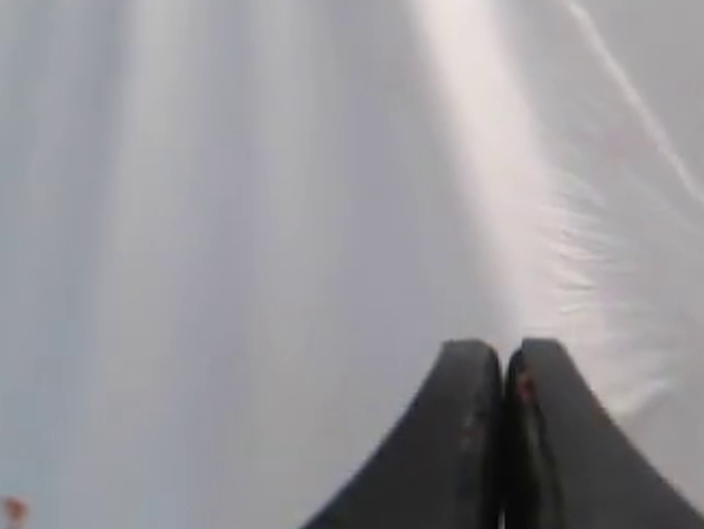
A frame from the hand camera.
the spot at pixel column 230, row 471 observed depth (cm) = 81.4
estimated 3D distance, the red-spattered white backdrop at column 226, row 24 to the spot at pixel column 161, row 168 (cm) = 11.4
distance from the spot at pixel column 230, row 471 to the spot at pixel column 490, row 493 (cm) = 73.5
